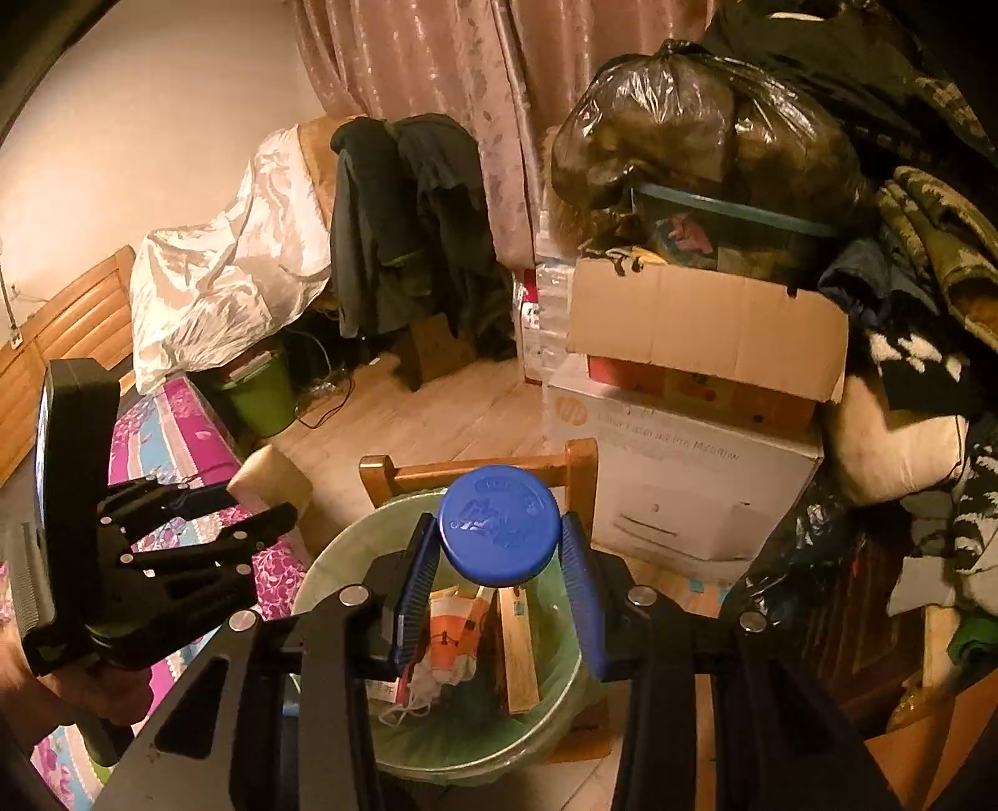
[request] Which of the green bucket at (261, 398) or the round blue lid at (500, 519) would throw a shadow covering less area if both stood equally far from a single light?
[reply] the round blue lid
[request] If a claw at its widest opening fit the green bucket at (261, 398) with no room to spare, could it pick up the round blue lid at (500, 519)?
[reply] yes
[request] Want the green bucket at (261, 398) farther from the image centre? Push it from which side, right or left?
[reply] right
